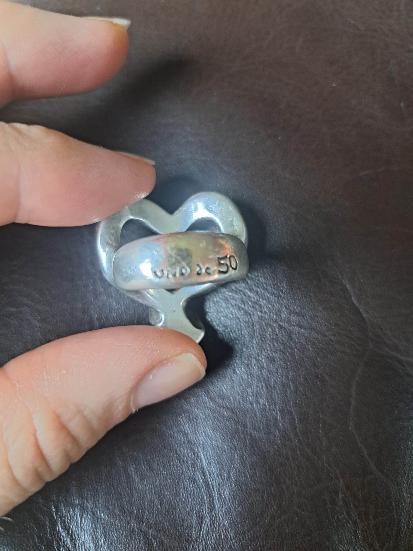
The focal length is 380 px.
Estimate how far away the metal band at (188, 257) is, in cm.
6.4
